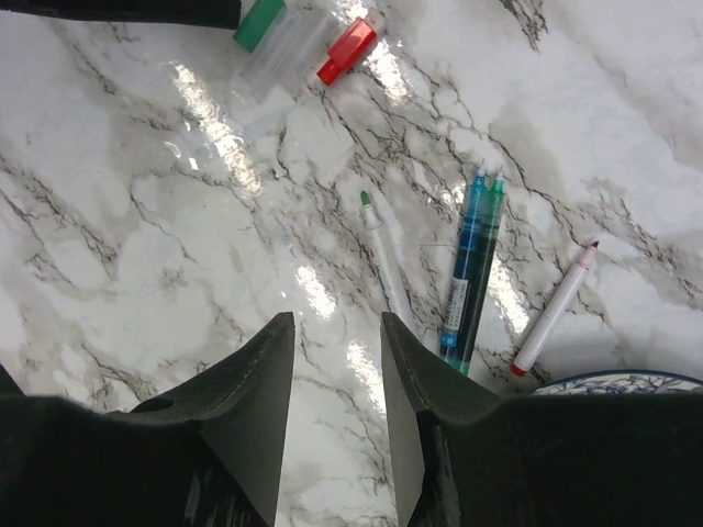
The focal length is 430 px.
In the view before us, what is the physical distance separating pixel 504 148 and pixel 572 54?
5.4 cm

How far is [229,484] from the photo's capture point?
72mm

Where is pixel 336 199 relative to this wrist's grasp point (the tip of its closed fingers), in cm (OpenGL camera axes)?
(-0.4, 5.6, -8.8)

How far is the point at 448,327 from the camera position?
24.2 cm

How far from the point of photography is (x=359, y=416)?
0.271m

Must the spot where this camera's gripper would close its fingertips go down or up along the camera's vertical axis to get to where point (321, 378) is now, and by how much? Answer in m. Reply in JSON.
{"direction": "down", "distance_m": 0.050}

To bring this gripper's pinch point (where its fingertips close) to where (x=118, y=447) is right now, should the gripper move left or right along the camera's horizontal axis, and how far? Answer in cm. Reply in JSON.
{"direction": "left", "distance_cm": 1.9}

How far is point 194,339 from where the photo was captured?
267 millimetres

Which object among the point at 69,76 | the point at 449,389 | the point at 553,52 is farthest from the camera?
the point at 69,76

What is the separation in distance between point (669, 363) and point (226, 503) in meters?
0.268

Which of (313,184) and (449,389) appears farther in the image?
(313,184)

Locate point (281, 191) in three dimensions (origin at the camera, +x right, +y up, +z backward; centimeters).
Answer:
(-4.0, 4.1, -23.9)

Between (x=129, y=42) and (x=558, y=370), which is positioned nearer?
(x=129, y=42)

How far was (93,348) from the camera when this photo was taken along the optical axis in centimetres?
27.4

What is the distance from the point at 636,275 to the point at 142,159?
28.2 cm

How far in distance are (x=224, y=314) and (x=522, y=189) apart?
7.26 inches

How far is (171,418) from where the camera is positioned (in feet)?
0.216

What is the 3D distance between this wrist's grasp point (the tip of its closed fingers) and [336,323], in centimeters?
10.8

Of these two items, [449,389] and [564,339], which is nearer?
[449,389]

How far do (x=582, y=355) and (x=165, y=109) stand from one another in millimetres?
273

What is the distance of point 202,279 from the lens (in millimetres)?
256

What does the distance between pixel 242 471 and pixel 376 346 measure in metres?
0.181

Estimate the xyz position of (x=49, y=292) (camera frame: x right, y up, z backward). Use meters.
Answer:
(-0.190, -0.017, -0.267)

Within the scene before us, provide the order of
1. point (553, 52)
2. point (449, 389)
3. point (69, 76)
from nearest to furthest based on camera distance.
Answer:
1. point (449, 389)
2. point (553, 52)
3. point (69, 76)

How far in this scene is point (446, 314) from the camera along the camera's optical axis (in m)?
0.242

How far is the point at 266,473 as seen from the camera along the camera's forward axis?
3.95 inches

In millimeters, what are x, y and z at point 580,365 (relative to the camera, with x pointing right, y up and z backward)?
(132, -58, -250)
